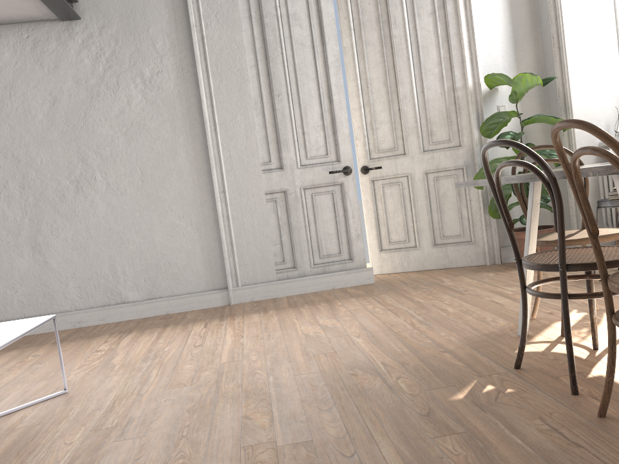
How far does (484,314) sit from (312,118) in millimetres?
2349

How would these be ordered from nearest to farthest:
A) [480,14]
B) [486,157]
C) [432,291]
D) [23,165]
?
[486,157], [432,291], [23,165], [480,14]

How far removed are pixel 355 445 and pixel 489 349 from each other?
1.06 metres

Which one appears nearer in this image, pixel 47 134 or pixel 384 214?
pixel 47 134

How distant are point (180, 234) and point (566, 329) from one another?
11.1ft

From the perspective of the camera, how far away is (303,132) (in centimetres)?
485

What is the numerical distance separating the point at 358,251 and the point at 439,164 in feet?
3.54

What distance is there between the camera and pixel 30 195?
4.60 meters

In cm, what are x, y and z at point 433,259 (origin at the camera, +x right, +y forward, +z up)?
(113, 518, -25)

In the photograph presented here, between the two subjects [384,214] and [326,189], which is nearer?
[326,189]

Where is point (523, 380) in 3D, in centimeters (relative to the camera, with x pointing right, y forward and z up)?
(82, 218, -57)

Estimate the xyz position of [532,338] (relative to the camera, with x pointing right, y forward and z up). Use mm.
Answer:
(1059, 2703, -505)

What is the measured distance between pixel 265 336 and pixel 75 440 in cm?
144

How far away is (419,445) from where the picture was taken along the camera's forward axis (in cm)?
176

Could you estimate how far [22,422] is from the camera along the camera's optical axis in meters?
2.48

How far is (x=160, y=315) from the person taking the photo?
186 inches

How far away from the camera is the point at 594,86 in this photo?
15.4 feet

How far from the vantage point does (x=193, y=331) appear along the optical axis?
3.89 meters

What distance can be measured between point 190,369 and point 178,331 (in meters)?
1.07

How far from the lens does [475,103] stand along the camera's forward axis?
4961 mm

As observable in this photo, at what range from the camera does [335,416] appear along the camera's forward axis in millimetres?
2080

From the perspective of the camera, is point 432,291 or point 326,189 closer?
point 432,291

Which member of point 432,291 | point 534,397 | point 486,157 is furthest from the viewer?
point 432,291
